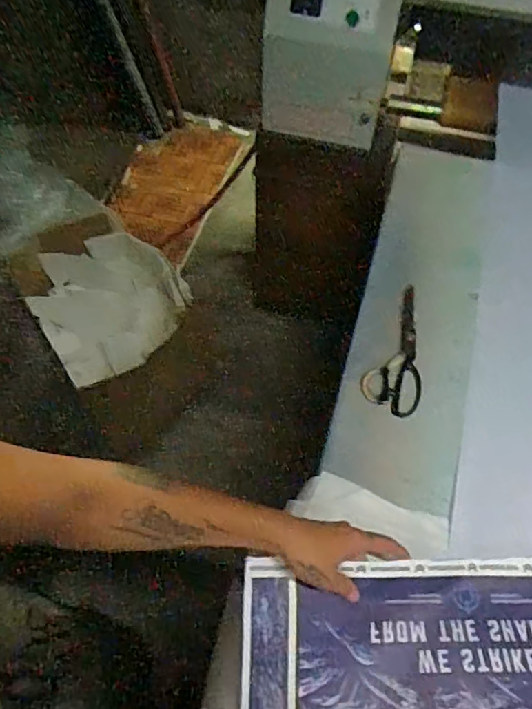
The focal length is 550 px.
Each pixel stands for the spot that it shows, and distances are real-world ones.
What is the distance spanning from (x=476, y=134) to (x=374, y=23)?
38.0 cm

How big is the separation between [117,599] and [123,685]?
8.6cm

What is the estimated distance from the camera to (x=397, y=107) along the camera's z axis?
1205 mm

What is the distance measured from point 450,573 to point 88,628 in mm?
394

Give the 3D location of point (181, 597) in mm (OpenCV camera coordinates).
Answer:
(-86, 248, 566)

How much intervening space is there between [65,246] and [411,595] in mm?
1166

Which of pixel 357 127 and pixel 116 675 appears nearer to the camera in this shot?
pixel 116 675

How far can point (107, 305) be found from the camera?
4.610 feet

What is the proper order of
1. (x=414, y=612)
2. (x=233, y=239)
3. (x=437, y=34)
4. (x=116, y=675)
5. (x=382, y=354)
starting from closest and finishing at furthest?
1. (x=116, y=675)
2. (x=414, y=612)
3. (x=382, y=354)
4. (x=437, y=34)
5. (x=233, y=239)

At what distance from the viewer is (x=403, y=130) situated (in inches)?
50.04

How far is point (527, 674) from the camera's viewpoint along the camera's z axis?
0.584 m

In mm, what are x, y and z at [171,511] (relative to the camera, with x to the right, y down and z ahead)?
(-84, 140, 494)

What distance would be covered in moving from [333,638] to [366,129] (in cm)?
101.1

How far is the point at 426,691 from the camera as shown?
0.577 metres

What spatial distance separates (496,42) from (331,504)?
40.76 inches

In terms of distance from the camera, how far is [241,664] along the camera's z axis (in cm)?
56.1

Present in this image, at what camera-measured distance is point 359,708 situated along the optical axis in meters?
0.568

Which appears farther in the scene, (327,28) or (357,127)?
(357,127)

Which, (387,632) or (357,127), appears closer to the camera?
(387,632)

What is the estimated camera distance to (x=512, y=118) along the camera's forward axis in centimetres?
105.2

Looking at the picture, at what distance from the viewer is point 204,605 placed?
569 millimetres

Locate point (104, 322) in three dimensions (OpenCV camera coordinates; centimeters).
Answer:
(-40.7, -8.1, 139.7)

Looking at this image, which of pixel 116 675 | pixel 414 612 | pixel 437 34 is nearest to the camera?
pixel 116 675
